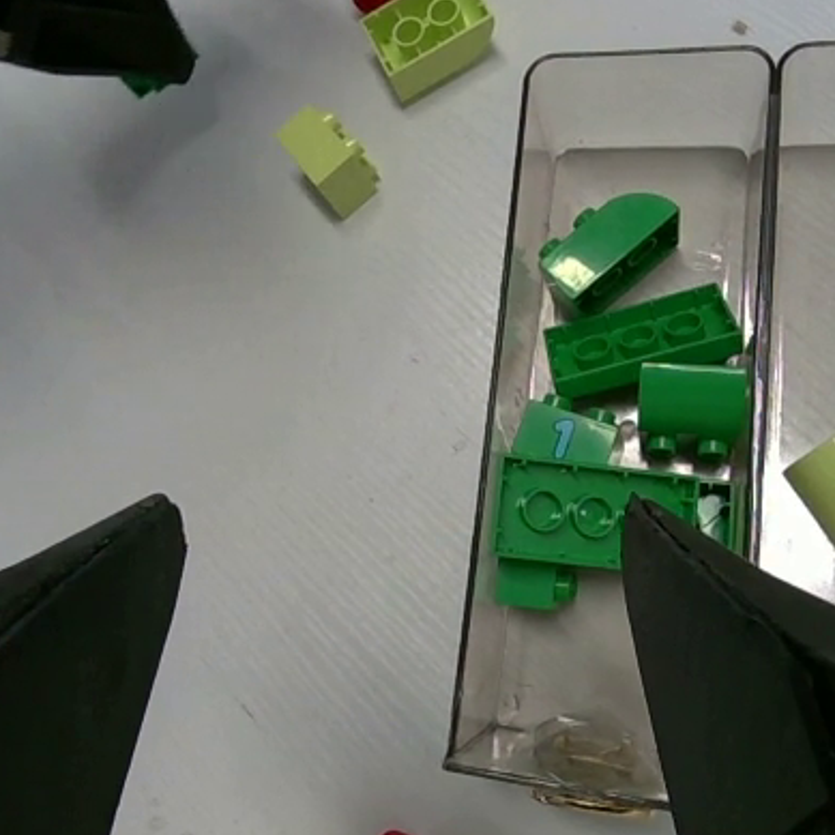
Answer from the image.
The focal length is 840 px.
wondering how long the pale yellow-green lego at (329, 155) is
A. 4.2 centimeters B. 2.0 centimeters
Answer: A
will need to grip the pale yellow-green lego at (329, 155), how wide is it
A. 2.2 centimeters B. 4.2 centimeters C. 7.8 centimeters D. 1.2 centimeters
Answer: A
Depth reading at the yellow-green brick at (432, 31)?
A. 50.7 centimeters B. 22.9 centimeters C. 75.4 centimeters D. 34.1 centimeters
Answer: D
